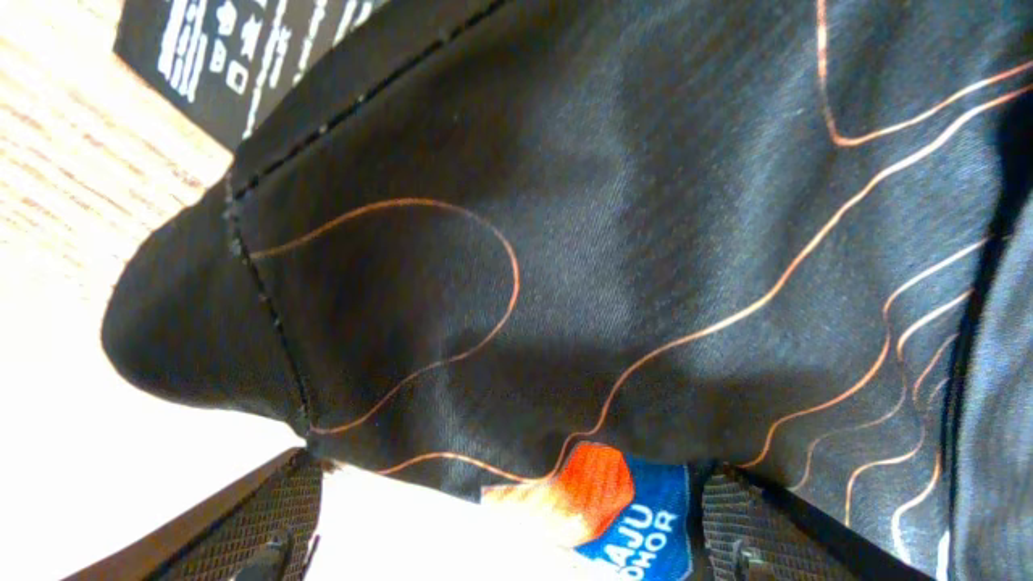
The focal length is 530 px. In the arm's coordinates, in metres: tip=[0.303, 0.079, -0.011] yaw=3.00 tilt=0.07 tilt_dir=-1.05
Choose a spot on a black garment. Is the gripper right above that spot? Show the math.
Black garment: at (630, 225)
Going straight down, the gripper lands at: (513, 477)
Offset right in the picture: about 0.016 m
Offset up in the picture: about 0.049 m
Picture right, in the arm's axes = (cos(yaw), sin(yaw)) = (cos(3.00), sin(3.00)) = (-0.990, 0.141)
Picture up, in the arm's axes = (-sin(yaw), cos(yaw)) = (-0.141, -0.990)
Move = offset right * picture right + offset up * picture up = 0.016 * (-0.990, 0.141) + 0.049 * (-0.141, -0.990) = (-0.023, -0.046) m
Goal = tip + move = (0.303, 0.079) + (-0.023, -0.046) = (0.280, 0.033) m
Distance to move = sqrt((-0.023)^2 + (-0.046)^2) = 0.051 m
Lined up (within 0.02 m)? 0.051 >= 0.02, so no
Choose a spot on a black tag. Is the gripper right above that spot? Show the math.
Black tag: at (223, 54)
Going straight down, the gripper lands at: (513, 477)
Offset right in the picture: about -0.039 m
Offset up in the picture: about 0.070 m
Picture right, in the arm's axes = (cos(yaw), sin(yaw)) = (cos(3.00), sin(3.00)) = (-0.990, 0.141)
Picture up, in the arm's axes = (-sin(yaw), cos(yaw)) = (-0.141, -0.990)
Move = offset right * picture right + offset up * picture up = -0.039 * (-0.990, 0.141) + 0.070 * (-0.141, -0.990) = (0.029, -0.075) m
Goal = tip + move = (0.303, 0.079) + (0.029, -0.075) = (0.332, 0.004) m
Distance to move = sqrt(0.029^2 + (-0.075)^2) = 0.080 m
Lined up (within 0.02 m)? 0.080 >= 0.02, so no
